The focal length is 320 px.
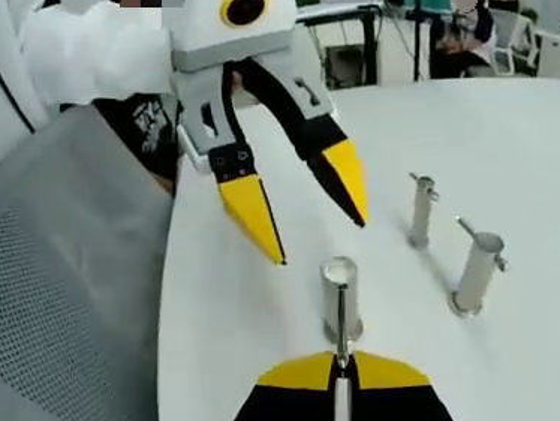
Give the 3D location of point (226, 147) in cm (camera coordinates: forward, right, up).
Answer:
(16.8, -2.9, 3.4)

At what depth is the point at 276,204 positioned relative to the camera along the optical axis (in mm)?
331

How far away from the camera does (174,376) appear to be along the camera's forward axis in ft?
0.629

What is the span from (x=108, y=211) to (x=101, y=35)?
0.166 m

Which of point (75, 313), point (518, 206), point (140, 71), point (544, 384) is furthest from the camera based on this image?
point (518, 206)

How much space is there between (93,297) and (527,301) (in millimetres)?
343

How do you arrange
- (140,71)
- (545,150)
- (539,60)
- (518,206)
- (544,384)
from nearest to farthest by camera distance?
(544,384)
(140,71)
(518,206)
(545,150)
(539,60)

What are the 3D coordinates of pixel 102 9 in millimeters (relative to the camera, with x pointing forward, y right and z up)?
(207, -165, 174)

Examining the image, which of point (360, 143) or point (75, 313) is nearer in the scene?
point (75, 313)

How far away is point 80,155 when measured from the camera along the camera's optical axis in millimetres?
275

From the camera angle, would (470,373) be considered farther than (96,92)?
No

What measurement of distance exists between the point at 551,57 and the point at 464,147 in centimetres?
328.2

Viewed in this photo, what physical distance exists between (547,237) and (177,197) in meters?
0.410

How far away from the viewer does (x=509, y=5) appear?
11.043 ft

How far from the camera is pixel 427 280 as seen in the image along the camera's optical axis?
21.8 centimetres

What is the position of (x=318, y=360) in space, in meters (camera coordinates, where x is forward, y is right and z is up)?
(0.100, 0.012, -0.052)

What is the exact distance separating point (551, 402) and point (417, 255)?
6.34 inches

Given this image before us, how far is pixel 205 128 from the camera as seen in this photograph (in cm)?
17.2

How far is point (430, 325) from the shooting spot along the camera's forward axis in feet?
0.619

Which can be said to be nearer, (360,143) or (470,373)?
(470,373)

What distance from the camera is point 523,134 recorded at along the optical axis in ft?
1.249

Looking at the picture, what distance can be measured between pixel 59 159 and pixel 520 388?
409mm

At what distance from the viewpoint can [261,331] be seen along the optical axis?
0.701ft
